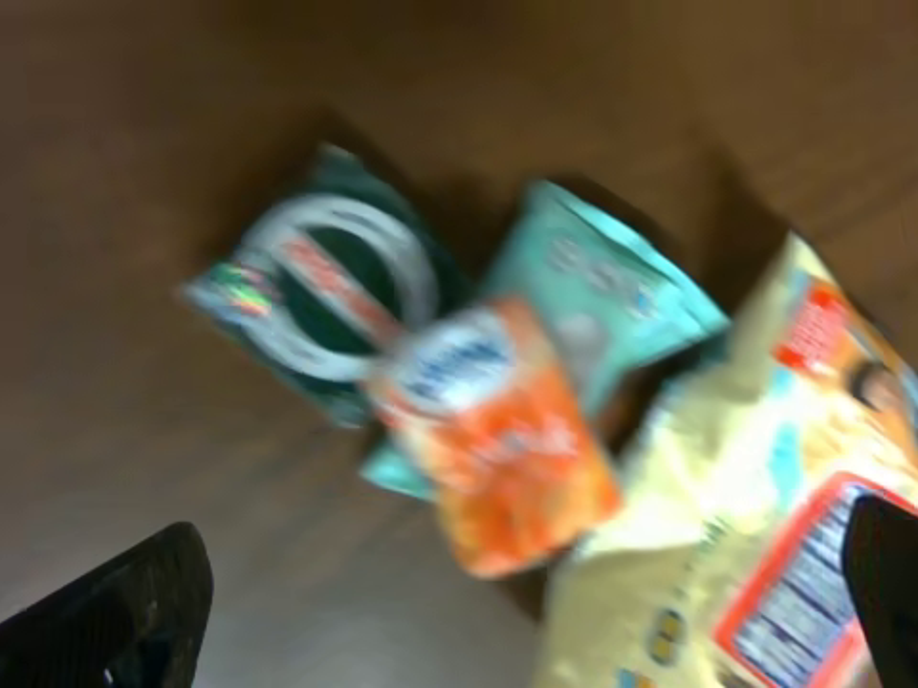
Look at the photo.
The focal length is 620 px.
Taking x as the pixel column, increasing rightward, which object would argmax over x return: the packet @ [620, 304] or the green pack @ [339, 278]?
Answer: the packet
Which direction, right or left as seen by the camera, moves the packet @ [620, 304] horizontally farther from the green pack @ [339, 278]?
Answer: right
